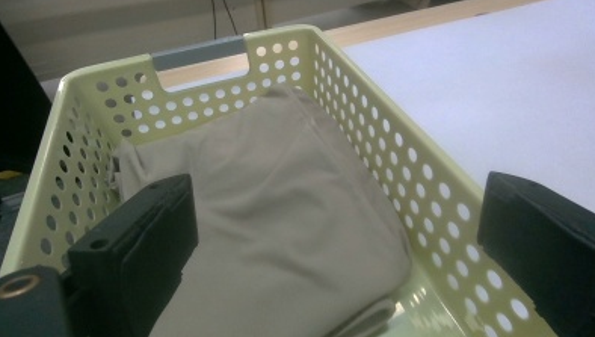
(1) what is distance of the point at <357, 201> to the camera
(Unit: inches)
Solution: 8.5
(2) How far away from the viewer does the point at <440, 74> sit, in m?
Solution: 0.381
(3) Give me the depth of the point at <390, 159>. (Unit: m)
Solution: 0.217
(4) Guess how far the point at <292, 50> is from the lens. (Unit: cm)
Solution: 30.2
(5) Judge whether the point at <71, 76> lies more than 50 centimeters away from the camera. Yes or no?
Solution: No
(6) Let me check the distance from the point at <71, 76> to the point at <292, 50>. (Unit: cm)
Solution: 17.9
